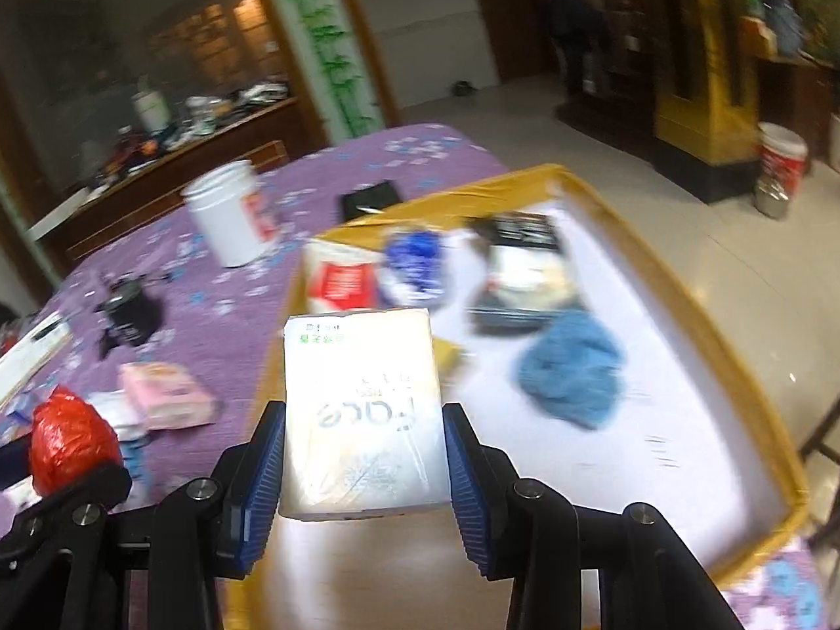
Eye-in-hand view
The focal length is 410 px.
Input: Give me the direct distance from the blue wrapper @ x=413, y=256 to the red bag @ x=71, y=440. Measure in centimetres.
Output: ~24.1 cm
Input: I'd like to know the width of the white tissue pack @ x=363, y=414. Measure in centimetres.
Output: ~4.3 cm
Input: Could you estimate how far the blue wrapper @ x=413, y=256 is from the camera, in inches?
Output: ~11.3 in
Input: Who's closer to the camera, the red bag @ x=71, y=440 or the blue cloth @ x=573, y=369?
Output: the red bag
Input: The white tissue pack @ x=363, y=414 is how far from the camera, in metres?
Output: ~0.109 m
